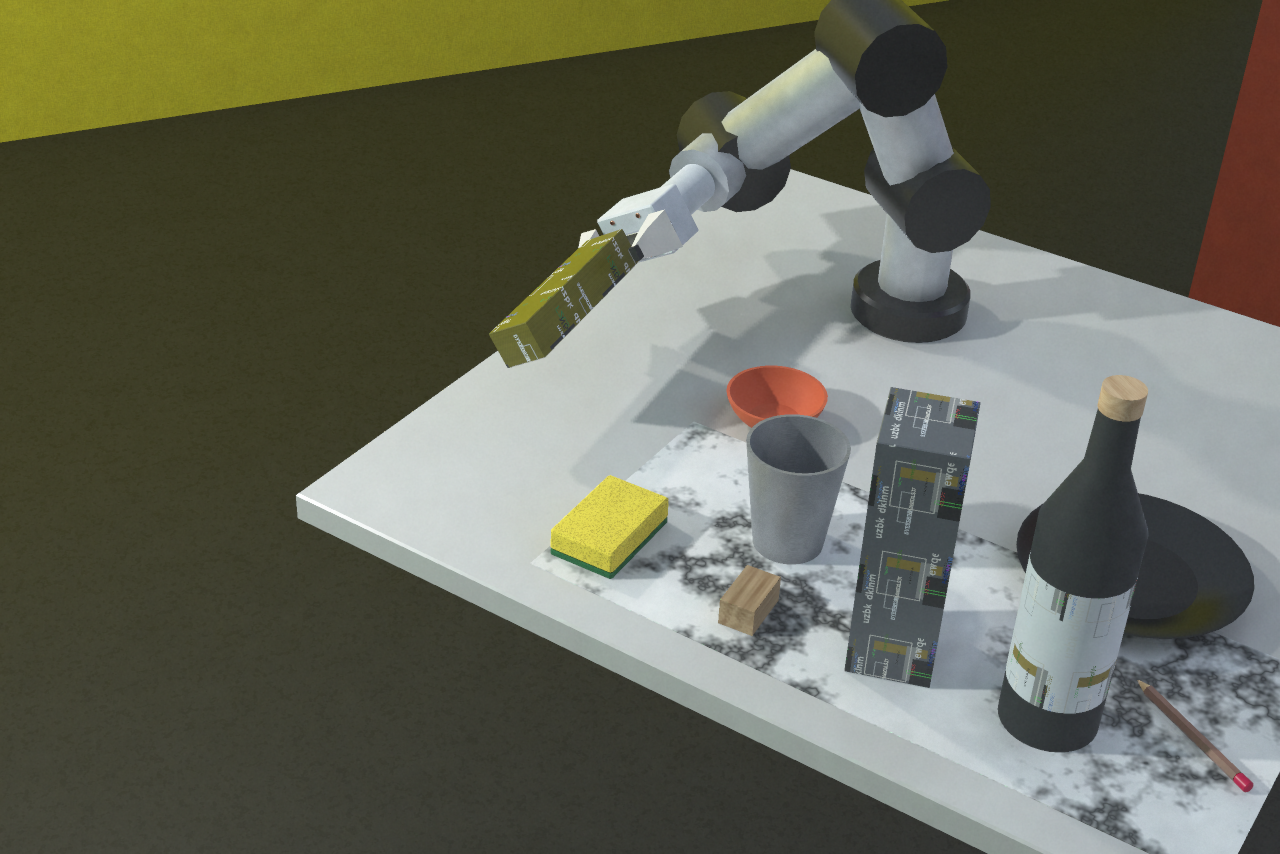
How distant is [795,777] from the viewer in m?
2.503

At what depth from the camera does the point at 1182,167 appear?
411.7 cm

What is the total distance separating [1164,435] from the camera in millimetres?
1675

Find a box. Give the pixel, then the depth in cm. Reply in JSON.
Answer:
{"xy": [910, 534], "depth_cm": 130.2}

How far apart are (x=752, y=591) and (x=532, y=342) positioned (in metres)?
0.309

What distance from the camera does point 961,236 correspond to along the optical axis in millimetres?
1738

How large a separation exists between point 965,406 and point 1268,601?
1.214 feet

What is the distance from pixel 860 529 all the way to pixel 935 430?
274 millimetres

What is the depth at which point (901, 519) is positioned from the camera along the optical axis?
1.297m

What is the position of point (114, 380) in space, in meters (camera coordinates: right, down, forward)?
(-0.951, -0.084, 3.240)

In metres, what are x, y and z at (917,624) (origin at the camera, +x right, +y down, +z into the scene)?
(0.209, 0.149, 1.347)

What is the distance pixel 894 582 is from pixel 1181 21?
12.882 ft

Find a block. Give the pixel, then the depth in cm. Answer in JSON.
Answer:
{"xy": [749, 600], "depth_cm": 141.8}

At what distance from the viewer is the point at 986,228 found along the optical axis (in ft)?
12.597

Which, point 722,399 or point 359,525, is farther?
point 722,399

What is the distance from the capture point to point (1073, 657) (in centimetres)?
127.5

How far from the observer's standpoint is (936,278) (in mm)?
1777

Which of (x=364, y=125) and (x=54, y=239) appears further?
(x=364, y=125)

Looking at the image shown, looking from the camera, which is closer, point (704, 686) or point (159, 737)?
point (704, 686)
